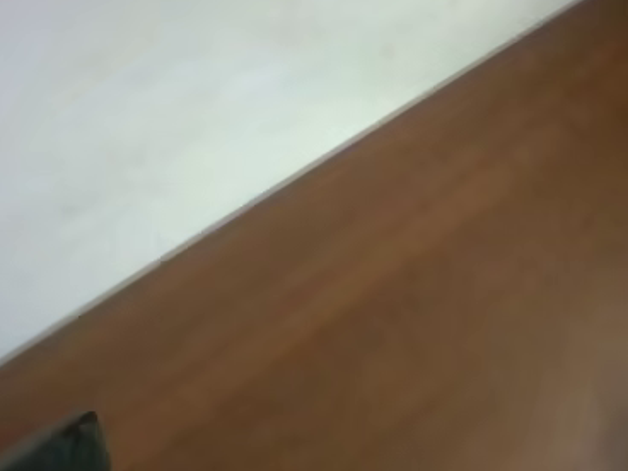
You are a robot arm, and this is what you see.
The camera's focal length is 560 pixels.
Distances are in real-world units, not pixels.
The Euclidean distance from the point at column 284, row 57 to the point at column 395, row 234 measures 193 mm.
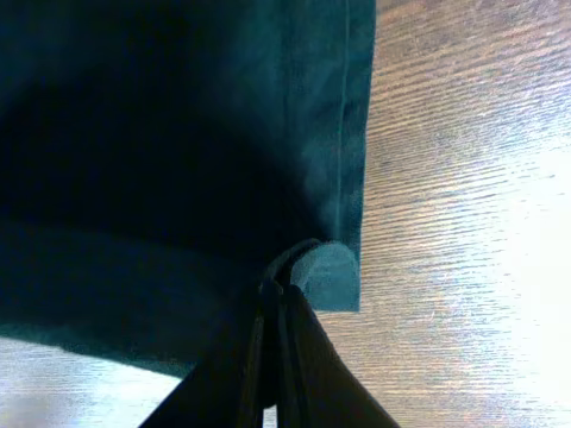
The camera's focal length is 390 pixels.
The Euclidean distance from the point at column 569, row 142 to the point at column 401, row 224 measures 69 mm.
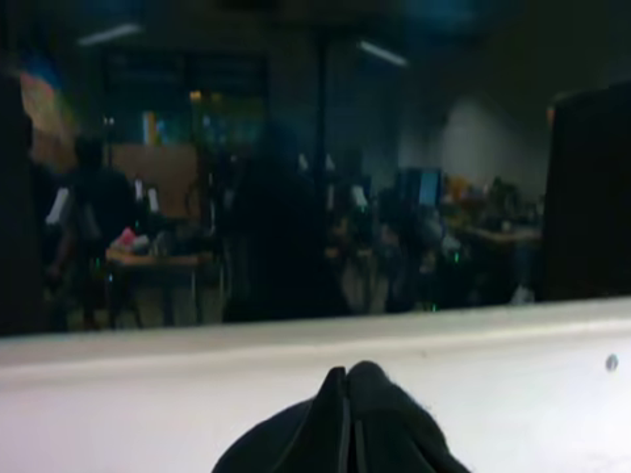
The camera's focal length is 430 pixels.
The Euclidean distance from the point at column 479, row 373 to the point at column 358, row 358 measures 141 mm.
